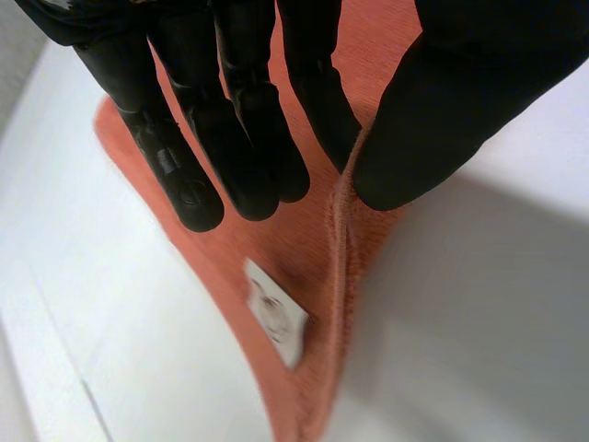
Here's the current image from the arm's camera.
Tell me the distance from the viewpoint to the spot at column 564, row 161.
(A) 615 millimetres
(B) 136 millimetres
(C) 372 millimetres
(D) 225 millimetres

B

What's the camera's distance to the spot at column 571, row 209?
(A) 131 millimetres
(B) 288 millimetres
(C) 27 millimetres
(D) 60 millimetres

A

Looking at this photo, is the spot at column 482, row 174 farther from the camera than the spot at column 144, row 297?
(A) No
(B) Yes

A

